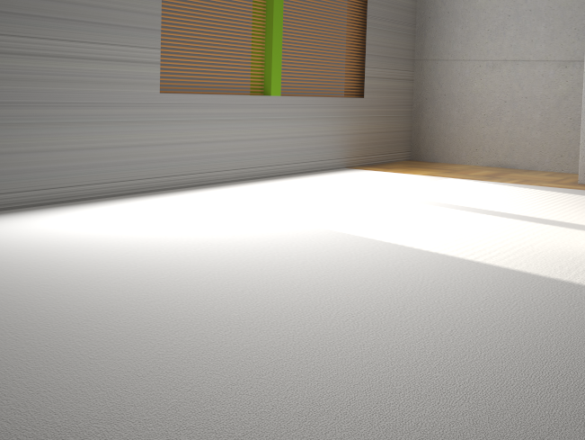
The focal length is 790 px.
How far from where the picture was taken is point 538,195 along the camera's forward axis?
19.0 ft

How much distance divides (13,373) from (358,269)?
5.11ft

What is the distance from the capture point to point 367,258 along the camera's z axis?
11.3ft

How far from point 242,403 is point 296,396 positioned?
0.13 metres

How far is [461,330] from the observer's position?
8.03 ft

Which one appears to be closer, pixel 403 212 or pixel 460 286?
pixel 460 286

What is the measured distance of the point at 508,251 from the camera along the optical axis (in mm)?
3691

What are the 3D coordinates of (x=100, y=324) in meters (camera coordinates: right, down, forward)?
(-0.57, 0.31, 2.44)

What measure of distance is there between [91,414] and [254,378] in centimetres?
41

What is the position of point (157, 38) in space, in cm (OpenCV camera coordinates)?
(-90, -121, 525)

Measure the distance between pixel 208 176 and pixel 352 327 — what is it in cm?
354

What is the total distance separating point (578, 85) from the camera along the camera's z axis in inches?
295

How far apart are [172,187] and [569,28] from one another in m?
4.31

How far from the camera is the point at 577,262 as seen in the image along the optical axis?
3.49 meters

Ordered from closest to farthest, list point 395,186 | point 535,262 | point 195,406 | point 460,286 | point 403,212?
1. point 195,406
2. point 460,286
3. point 535,262
4. point 403,212
5. point 395,186

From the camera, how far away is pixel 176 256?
3.39 m

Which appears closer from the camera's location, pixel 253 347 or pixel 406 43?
pixel 253 347

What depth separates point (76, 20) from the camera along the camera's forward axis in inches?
184

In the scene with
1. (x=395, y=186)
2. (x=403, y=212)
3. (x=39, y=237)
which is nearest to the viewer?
(x=39, y=237)

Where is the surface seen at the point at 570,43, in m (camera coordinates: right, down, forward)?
(2.69, -1.70, 7.47)

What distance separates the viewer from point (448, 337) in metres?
2.38

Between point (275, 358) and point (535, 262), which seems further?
point (535, 262)

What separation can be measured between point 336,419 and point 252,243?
1989 mm
